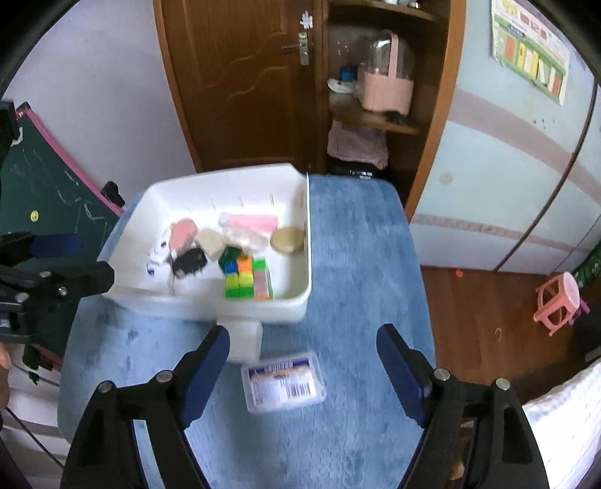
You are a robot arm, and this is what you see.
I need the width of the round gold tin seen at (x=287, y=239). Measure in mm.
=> 55 mm.
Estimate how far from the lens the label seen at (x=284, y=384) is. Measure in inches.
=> 8.8 in.
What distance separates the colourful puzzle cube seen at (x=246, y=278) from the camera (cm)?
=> 27.4 cm.
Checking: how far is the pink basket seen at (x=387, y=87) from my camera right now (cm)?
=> 54.7 cm.
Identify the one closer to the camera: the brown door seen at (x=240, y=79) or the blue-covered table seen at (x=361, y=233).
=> The blue-covered table.
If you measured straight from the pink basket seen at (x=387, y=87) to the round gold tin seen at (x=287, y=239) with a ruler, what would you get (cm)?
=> 63.6 cm.
